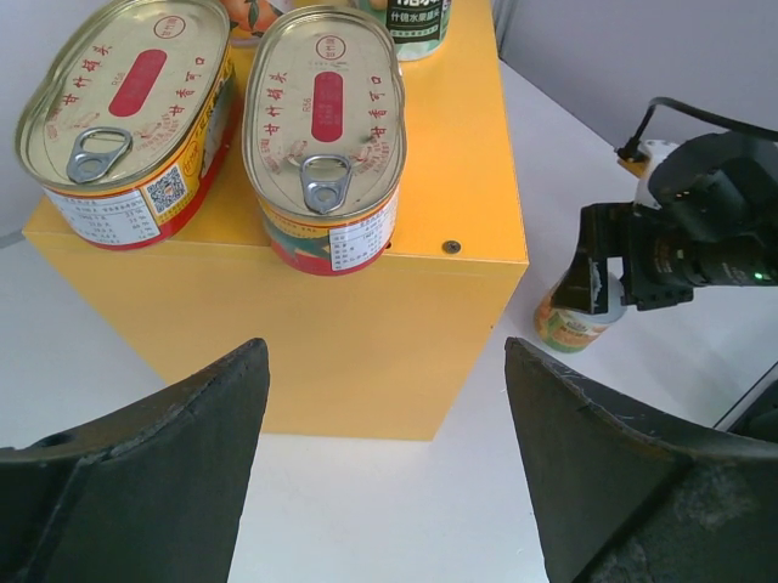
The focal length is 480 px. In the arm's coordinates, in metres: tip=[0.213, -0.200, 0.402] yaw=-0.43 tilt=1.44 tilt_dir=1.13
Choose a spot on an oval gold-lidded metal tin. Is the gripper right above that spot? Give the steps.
Oval gold-lidded metal tin: at (325, 94)
Where the gripper would land: (364, 517)
Gap right in the image ≈ -0.029 m
Gap up in the image ≈ 0.133 m
Image right, in the arm's axes = (cos(yaw), sin(yaw)) = (cos(-0.43), sin(-0.43)) = (0.909, -0.417)
Image up, in the arm's axes = (-sin(yaw), cos(yaw)) = (0.417, 0.909)
Move = gap right × image right + gap up × image up = -0.029 × (0.909, -0.417) + 0.133 × (0.417, 0.909) = (0.029, 0.133) m
Target = tip + move = (0.213, -0.200) + (0.029, 0.133) = (0.242, -0.067) m
Distance to move = √(0.029² + 0.133²) = 0.136 m
Lined up (within 0.02 m)? 0.136 ≥ 0.02, so no
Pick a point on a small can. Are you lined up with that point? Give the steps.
Small can: at (568, 330)
Where the gripper would land: (364, 517)
Gap right in the image ≈ 0.217 m
Gap up in the image ≈ 0.177 m
Image right, in the arm's axes = (cos(yaw), sin(yaw)) = (cos(-0.43), sin(-0.43)) = (0.909, -0.417)
Image up, in the arm's axes = (-sin(yaw), cos(yaw)) = (0.417, 0.909)
Move = gap right × image right + gap up × image up = 0.217 × (0.909, -0.417) + 0.177 × (0.417, 0.909) = (0.271, 0.070) m
Target = tip + move = (0.213, -0.200) + (0.271, 0.070) = (0.484, -0.130) m
Distance to move = √(0.271² + 0.070²) = 0.280 m
Lined up (within 0.02 m)? 0.280 ≥ 0.02, so no
